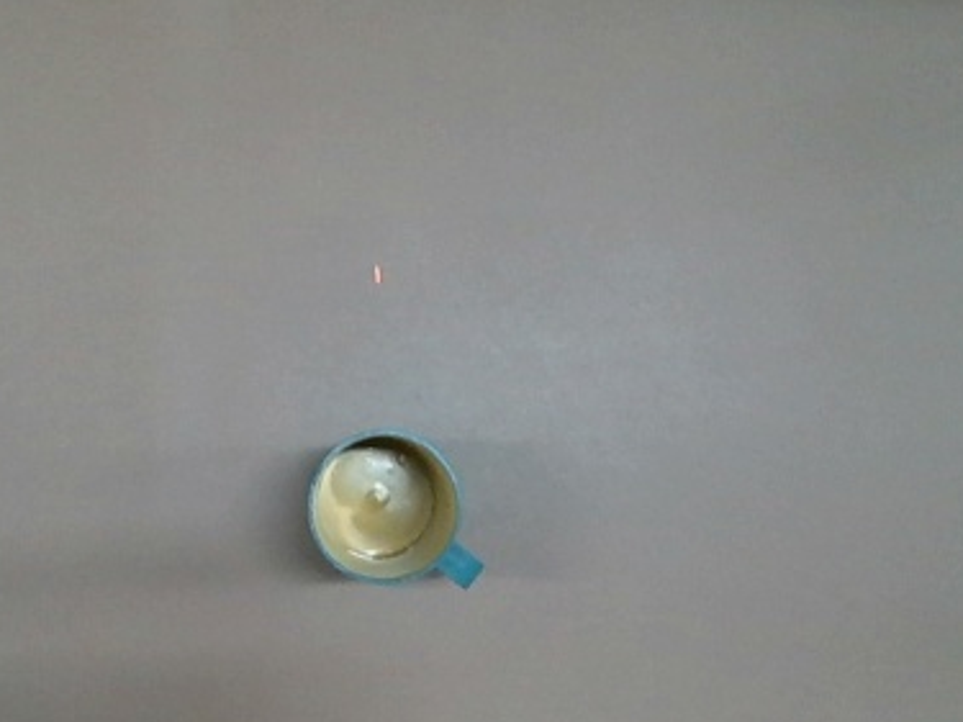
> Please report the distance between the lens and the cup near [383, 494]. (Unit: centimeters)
61.5 cm
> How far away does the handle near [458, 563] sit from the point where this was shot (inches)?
23.3 in
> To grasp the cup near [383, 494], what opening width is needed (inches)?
3.6 in
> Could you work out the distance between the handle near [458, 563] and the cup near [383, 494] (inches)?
2.5 in
